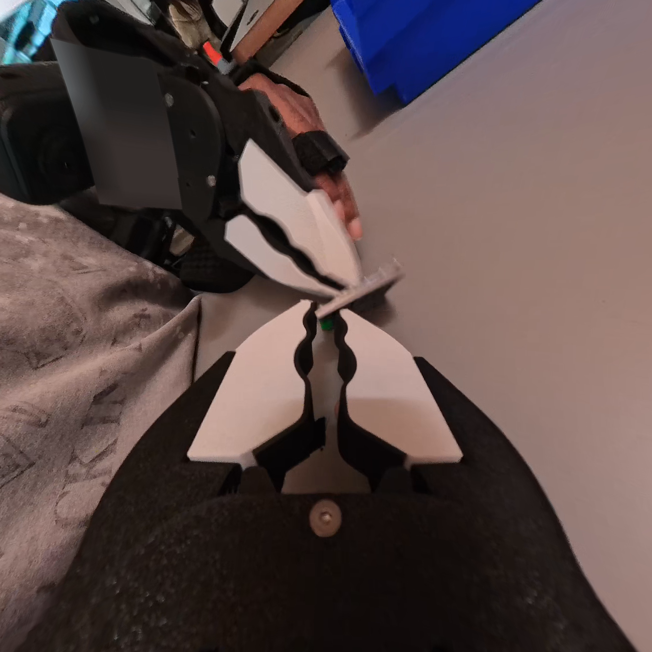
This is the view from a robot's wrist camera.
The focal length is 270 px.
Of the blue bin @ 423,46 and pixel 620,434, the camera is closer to pixel 620,434.
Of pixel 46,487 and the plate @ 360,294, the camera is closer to the plate @ 360,294.
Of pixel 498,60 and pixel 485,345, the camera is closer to pixel 485,345.
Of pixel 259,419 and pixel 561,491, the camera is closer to pixel 259,419.
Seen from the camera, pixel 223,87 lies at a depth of 132 mm.
